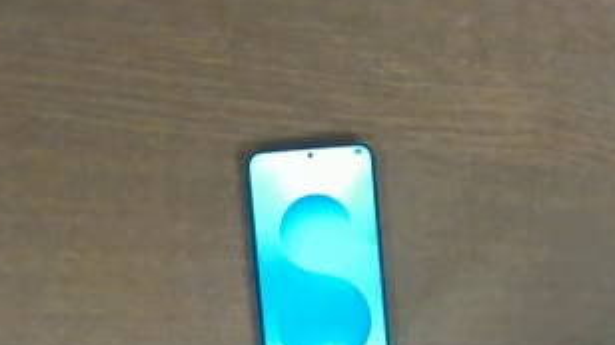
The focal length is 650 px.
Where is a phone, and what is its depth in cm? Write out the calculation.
Pixel: (312, 184)
Edges: (259, 286), (382, 275)
Span in pixels = sqrt((382 - 259)^2 + (286 - 275)^2) = 123 px
Real span ≈ 7.4 cm
Depth = focal length * real span / span in pixels = 650 * 7.4 / 123 = 39.1 cm
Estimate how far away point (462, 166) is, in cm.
40.1
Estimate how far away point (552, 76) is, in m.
0.407
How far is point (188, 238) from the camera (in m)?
0.380
